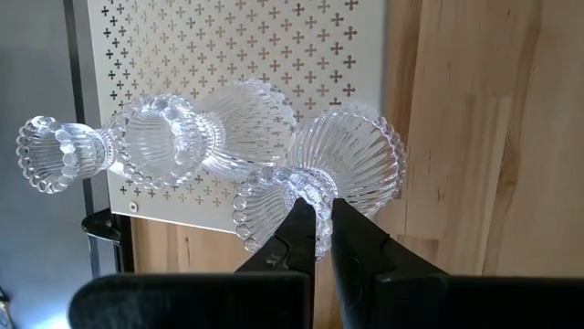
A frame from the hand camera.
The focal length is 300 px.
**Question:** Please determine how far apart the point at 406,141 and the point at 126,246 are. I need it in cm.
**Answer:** 44.9 centimeters

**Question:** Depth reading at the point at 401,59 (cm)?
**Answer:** 29.9 centimeters

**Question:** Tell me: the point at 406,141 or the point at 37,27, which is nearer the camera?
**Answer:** the point at 406,141

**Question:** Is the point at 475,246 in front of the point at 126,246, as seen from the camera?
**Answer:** yes

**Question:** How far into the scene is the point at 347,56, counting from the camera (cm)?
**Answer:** 17.0 centimeters

